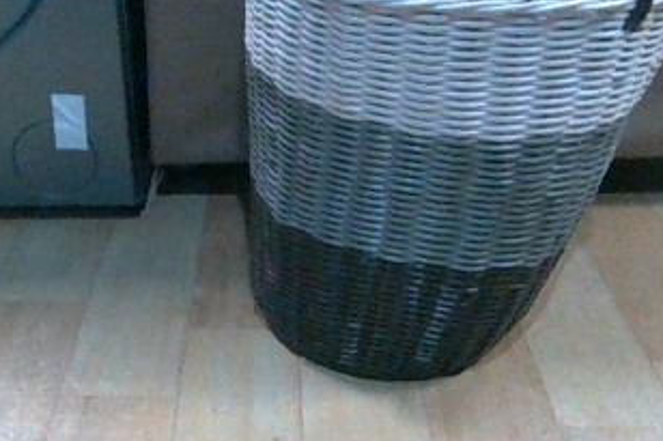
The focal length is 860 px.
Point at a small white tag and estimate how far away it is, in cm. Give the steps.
Pixel: (72, 110)
Edges: (68, 96), (72, 150)
Apparent size = √((72 − 68)² + (150 − 96)²) = 54 px
Real size ≈ 7.0 cm
Distance = focal length × real size / apparent size = 860 × 7.0 / 54 = 111.5 cm
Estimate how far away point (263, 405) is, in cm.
87.3
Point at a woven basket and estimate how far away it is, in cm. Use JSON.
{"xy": [455, 48], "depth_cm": 69.8}
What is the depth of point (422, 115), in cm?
72.8
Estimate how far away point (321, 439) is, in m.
0.83
